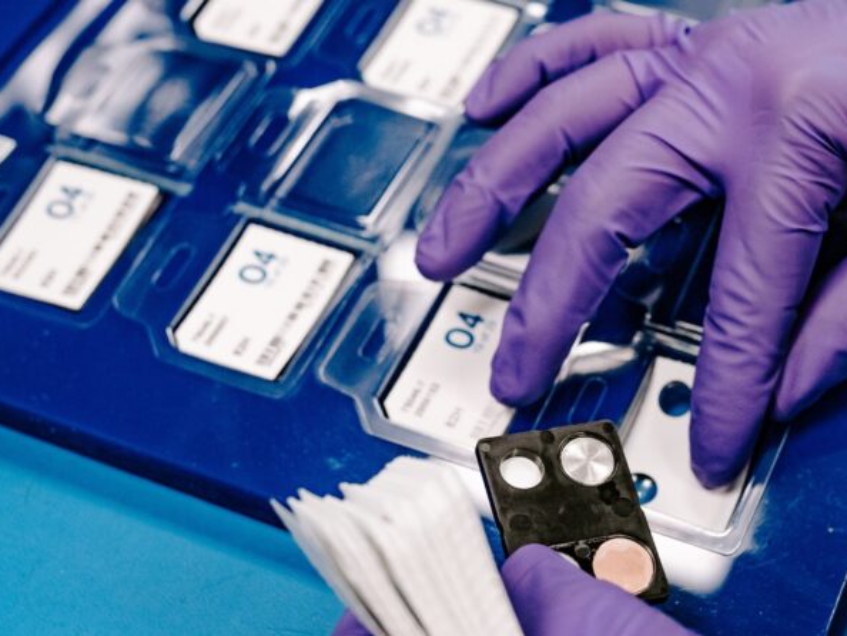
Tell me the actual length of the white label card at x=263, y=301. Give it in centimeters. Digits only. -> 4.8
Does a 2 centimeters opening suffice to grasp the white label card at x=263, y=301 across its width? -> No
